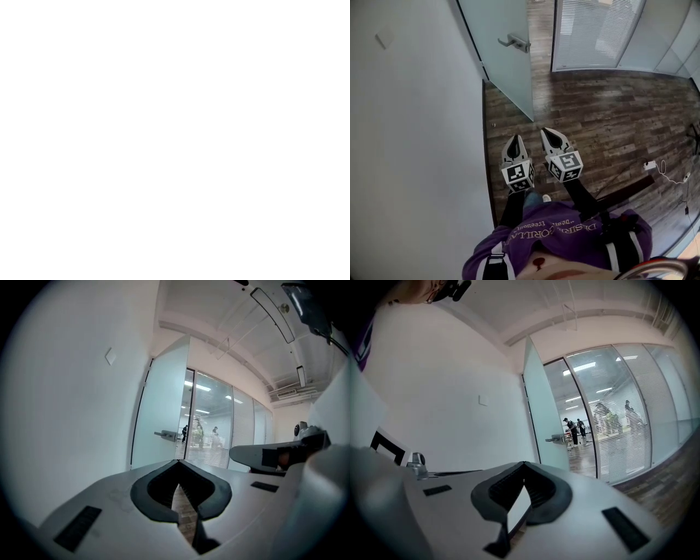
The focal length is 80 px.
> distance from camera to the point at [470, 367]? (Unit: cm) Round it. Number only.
62
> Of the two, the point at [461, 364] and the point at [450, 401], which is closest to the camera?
point at [450, 401]
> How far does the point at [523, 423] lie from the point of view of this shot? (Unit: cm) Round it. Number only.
131
